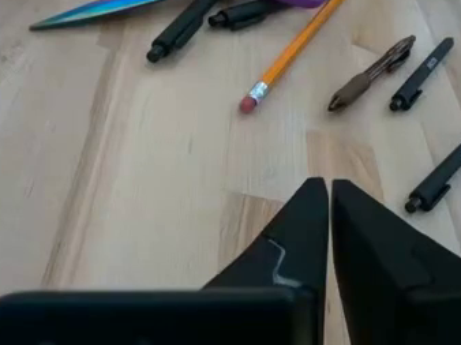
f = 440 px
Determine whether the gripper lies to the right or left of the orange pencil at (259, 90) in image coordinates. Answer in JSON. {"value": "right"}
With the brown pen at (396, 56) as the goal, is the required motion of the orange pencil at (259, 90) to the left or to the right in the image? Answer in JSON. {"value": "right"}
